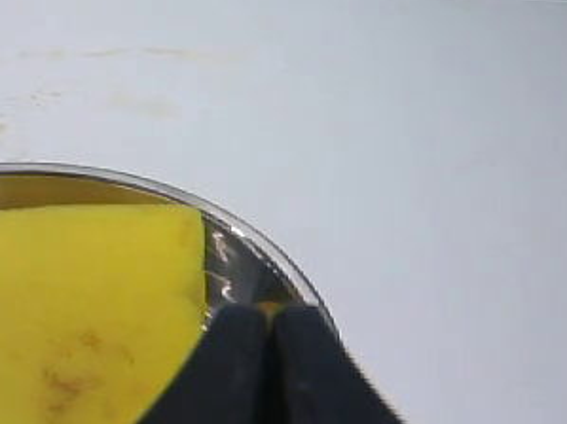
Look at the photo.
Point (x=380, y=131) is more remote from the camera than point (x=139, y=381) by ten inches.
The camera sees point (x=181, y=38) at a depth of twenty-three inches.
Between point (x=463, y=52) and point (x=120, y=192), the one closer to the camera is point (x=120, y=192).
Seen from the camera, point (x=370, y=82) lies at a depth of twenty-two inches.
